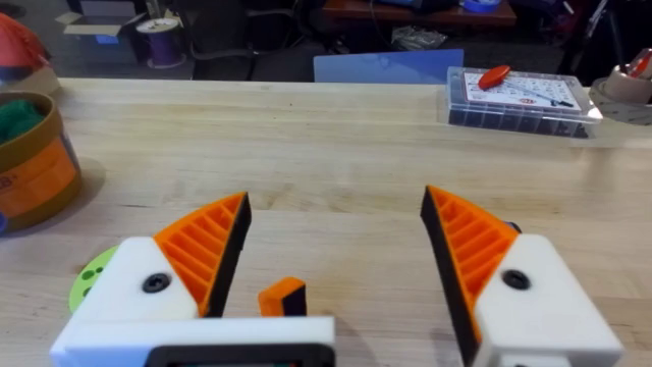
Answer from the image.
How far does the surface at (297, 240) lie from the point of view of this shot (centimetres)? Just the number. 37.5
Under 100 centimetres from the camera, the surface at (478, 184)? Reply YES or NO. YES
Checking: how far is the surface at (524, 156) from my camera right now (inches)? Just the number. 19.0
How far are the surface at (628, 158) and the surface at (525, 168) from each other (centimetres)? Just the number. 14.1
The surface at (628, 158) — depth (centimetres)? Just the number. 47.6
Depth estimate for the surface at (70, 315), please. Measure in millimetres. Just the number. 311
